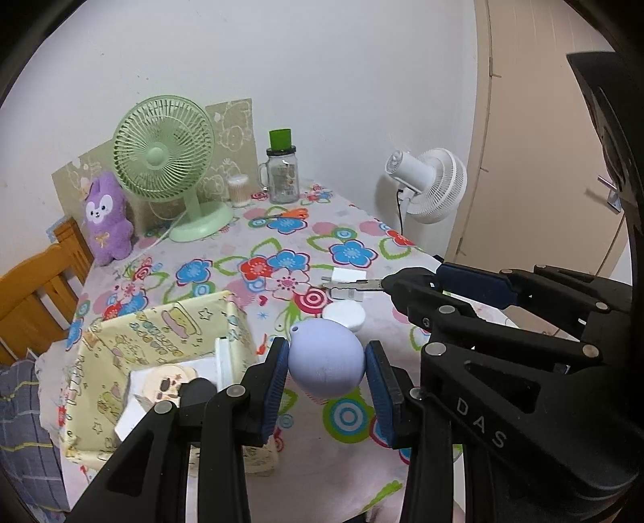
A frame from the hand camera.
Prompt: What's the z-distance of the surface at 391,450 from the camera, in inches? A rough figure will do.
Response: 8 inches

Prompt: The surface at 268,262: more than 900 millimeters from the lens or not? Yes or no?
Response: no

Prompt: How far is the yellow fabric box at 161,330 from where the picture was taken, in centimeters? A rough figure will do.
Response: 22 centimeters

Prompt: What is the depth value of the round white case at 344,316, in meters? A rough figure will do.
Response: 0.30 meters

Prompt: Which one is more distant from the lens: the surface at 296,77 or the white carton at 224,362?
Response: the surface at 296,77

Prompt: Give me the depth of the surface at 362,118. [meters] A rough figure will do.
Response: 0.68 meters

